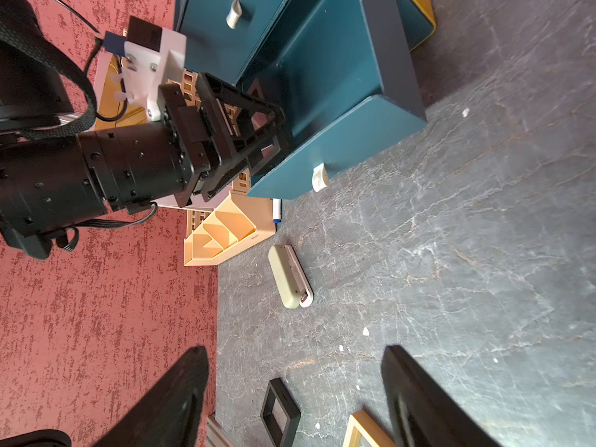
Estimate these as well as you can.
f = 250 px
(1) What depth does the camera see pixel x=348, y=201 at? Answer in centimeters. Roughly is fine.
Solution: 35 cm
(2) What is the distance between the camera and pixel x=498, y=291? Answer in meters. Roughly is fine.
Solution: 0.21 m
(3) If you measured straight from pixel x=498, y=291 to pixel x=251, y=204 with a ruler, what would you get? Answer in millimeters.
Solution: 379 mm
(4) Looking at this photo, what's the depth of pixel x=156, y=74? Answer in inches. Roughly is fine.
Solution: 9 in
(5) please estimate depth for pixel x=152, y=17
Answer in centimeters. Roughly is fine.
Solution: 44 cm
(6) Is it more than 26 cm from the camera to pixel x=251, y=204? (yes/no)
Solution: yes
